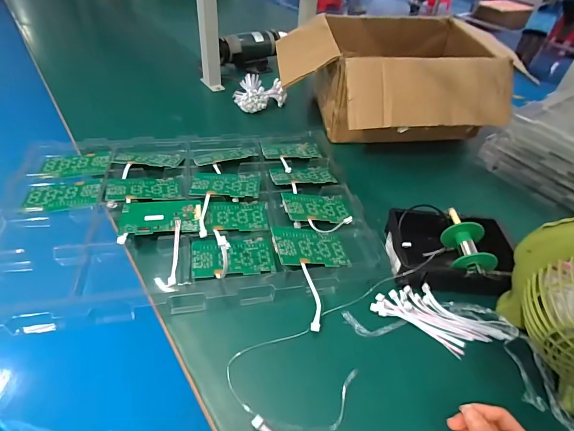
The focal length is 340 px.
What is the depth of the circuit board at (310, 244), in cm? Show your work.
Edge pixels: (274, 246), (343, 248)
True span ≈ 11.8 cm
Apparent span = √((343 - 274)² + (248 - 246)²) = 69 px
Distance from the camera = focal length · true span / apparent span = 340 · 11.8 / 69 = 58.1 cm
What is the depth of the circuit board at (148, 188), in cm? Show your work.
Edge pixels: (105, 190), (181, 188)
True span ≈ 14.8 cm
Apparent span = √((181 - 105)² + (190 - 188)²) = 76 px
Distance from the camera = focal length · true span / apparent span = 340 · 14.8 / 76 = 66.2 cm
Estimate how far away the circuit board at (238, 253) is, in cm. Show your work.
Edge pixels: (191, 260), (273, 253)
True span ≈ 13.6 cm
Apparent span = √((273 - 191)² + (260 - 253)²) = 82 px
Distance from the camera = focal length · true span / apparent span = 340 · 13.6 / 82 = 56.4 cm
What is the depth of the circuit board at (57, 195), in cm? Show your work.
Edge pixels: (24, 199), (100, 192)
True span ≈ 14.3 cm
Apparent span = √((100 - 24)² + (199 - 192)²) = 76 px
Distance from the camera = focal length · true span / apparent span = 340 · 14.3 / 76 = 64.0 cm
